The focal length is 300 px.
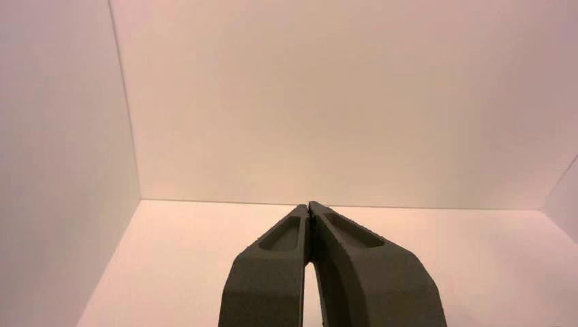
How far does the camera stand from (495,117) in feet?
2.193

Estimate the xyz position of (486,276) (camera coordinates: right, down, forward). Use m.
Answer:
(0.428, 0.244, 0.630)

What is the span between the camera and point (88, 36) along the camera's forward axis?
45.6 centimetres

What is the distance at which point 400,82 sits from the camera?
23.82 inches

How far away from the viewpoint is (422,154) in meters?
0.707

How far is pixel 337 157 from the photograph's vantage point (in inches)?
27.14

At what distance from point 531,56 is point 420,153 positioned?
0.287 m

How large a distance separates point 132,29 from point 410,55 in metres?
0.521

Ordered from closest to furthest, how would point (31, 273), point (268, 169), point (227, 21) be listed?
point (31, 273) → point (227, 21) → point (268, 169)

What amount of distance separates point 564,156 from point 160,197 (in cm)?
101.9

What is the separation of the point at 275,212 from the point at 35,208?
0.459 m

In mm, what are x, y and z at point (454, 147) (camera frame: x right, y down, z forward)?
(400, -40, 703)

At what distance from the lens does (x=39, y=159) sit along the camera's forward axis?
1.234ft

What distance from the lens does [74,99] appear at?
0.434m

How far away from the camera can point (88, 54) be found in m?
0.459

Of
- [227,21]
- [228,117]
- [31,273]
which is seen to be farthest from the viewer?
[228,117]

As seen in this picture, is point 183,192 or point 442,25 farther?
point 183,192

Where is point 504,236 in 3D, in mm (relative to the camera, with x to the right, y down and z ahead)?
(549, 184, 739)

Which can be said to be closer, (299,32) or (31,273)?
(31,273)

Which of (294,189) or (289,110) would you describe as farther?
(294,189)

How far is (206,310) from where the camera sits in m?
0.507

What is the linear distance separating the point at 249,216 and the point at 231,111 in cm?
25.5

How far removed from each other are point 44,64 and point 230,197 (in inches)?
17.56
